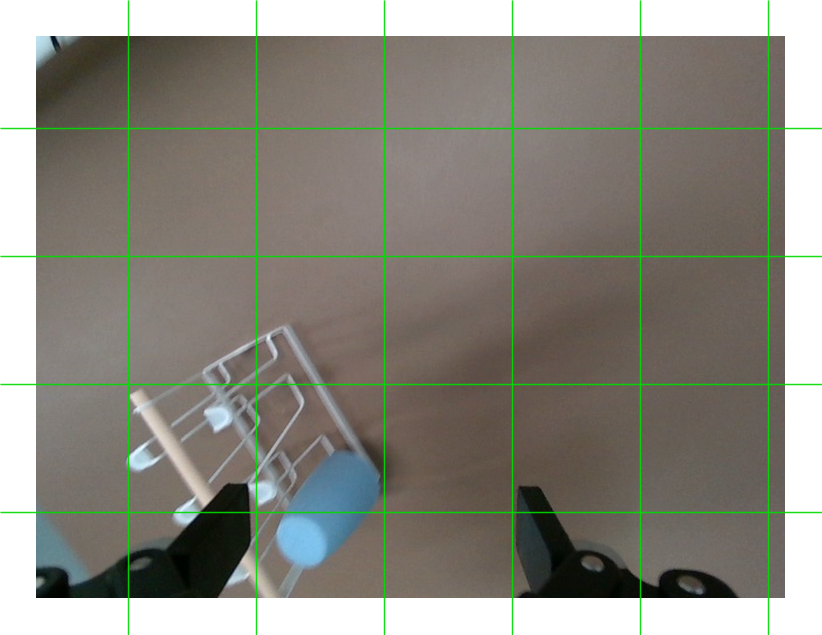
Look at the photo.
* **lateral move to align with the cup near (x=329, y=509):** 2.9 inches left
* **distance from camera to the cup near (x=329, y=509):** 17.4 inches
